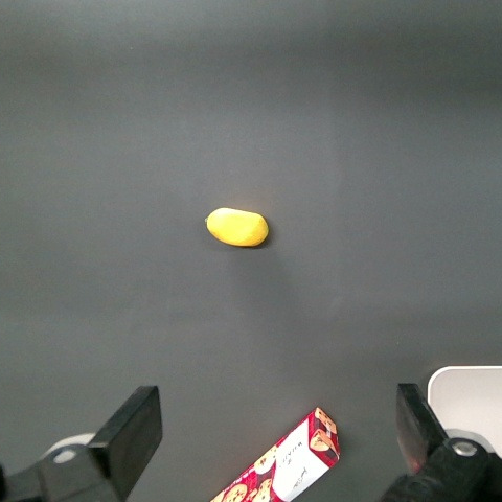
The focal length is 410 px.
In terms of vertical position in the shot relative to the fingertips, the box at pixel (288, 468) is further down.
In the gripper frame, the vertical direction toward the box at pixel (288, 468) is down.
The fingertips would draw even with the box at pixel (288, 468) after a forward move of 33 cm.
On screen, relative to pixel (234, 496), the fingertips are higher.
